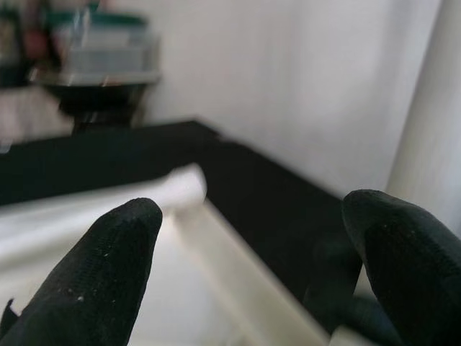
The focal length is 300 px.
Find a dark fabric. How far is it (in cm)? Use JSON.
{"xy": [87, 303], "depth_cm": 5.9}
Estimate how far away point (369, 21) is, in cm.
46.5
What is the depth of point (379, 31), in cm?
45.6
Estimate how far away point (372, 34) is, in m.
0.465
